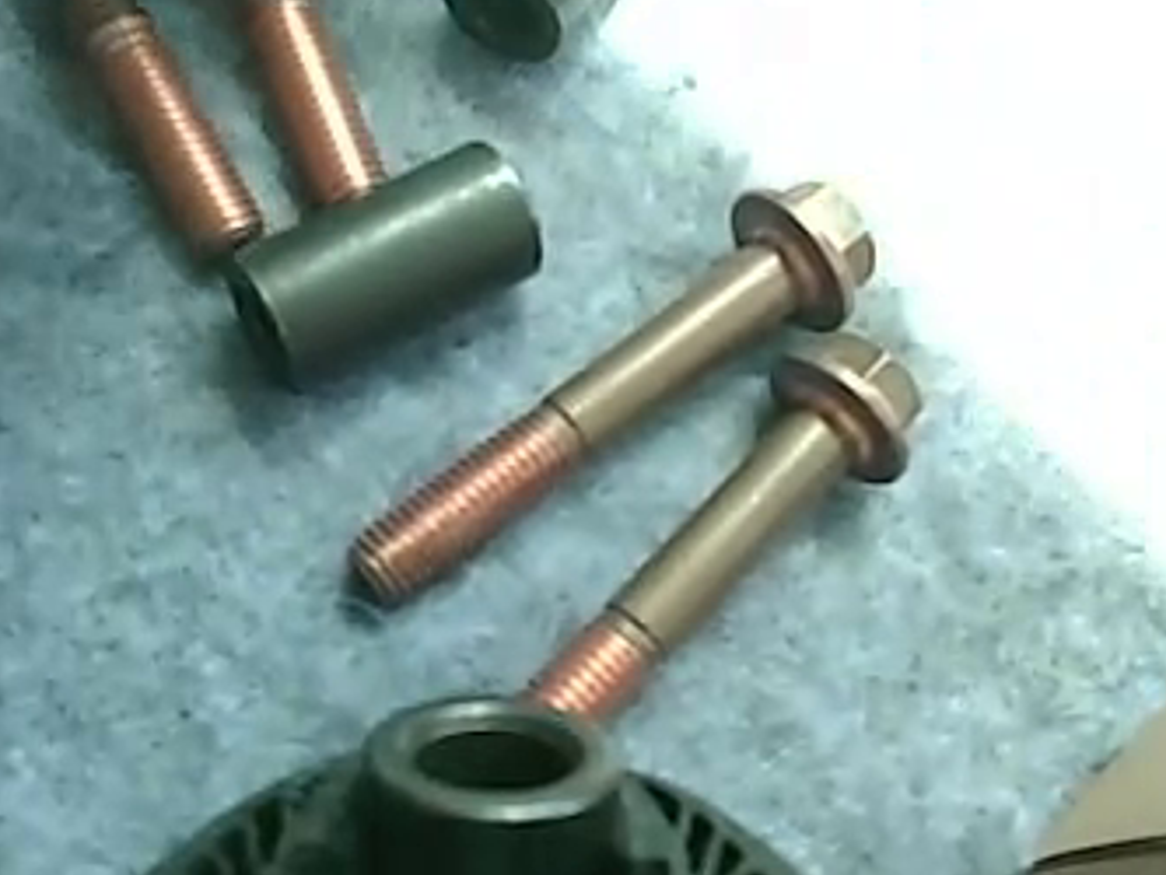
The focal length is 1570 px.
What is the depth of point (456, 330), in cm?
19.4
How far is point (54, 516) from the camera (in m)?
0.178
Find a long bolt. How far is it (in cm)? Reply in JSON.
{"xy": [803, 250], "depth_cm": 19.2}
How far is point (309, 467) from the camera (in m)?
0.186
